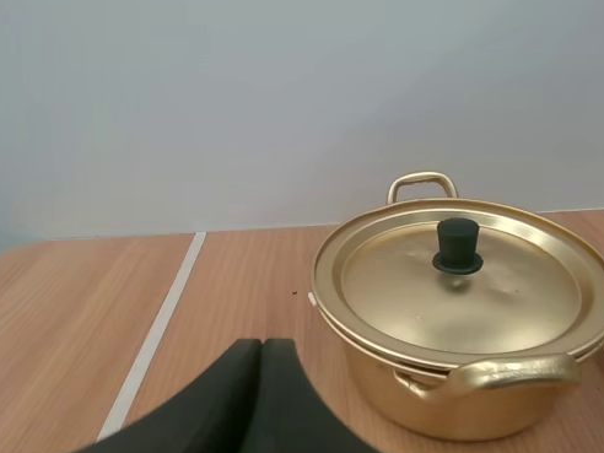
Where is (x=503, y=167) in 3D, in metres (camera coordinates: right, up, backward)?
(0.195, 0.057, -0.455)

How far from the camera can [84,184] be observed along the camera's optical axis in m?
0.490

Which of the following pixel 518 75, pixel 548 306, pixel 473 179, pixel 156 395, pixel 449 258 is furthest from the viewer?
pixel 473 179

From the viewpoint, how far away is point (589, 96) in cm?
41.4

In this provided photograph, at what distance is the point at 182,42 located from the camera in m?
0.412

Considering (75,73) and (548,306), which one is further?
(75,73)

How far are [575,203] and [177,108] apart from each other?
0.398m

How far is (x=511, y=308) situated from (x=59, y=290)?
379 mm

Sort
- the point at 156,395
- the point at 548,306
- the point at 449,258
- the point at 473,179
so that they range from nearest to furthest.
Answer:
the point at 548,306
the point at 449,258
the point at 156,395
the point at 473,179

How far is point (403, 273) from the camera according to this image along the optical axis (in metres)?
0.274

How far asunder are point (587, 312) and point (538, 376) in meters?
0.067

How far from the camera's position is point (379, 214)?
13.42 inches

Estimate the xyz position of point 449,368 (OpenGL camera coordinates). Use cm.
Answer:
(6.7, -6.4, -21.1)

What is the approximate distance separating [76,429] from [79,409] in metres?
0.017

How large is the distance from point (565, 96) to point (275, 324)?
1.052 ft

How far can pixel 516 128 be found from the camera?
43.3 cm

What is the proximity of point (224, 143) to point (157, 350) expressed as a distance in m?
0.205

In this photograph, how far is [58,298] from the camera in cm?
42.0

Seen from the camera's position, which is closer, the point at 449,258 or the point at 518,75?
the point at 449,258

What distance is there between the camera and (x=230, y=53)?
1.361 feet

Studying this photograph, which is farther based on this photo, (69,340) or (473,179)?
(473,179)

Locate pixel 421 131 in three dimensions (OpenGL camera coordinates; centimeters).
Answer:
(11.1, 8.7, -44.1)

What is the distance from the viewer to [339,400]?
11.42 inches
